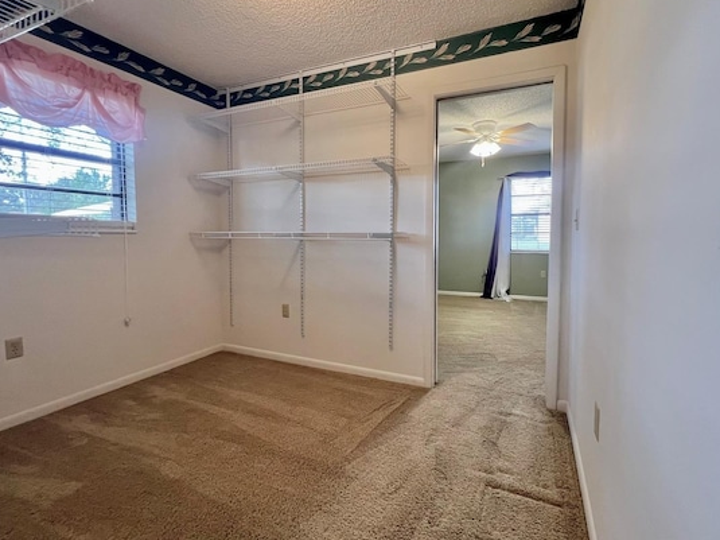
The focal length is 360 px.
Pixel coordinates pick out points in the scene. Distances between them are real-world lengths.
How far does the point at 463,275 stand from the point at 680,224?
6164mm

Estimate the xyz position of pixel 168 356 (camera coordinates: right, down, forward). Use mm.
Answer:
(-1520, 698, 3039)

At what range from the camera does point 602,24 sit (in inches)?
52.2

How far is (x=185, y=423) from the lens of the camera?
2.14m

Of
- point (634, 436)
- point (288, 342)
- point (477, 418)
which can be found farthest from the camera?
point (288, 342)

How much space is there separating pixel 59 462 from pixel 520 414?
2392 millimetres

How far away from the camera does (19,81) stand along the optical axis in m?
2.09

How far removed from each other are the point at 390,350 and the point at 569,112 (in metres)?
1.94

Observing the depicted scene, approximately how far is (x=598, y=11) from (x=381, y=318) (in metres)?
2.09

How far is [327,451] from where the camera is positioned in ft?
5.92

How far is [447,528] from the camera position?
129 cm

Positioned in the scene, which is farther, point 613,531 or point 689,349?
point 613,531

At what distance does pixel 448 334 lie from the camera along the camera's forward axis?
3946 millimetres

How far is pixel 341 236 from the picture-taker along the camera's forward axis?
2738 mm

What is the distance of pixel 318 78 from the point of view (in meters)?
2.90

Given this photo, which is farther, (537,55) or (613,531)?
(537,55)

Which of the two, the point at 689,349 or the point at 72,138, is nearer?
the point at 689,349

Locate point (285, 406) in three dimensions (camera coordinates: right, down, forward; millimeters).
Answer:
(-458, 862, 2322)

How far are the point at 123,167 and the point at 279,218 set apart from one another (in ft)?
3.66

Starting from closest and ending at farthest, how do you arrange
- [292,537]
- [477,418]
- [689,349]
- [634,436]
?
[689,349]
[634,436]
[292,537]
[477,418]

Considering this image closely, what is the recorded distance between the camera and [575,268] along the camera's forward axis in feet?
6.35

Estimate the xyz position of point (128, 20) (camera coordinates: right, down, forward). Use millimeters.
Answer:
(-1393, -1509, 2365)

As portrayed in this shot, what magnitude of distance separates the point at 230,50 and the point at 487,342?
331 centimetres
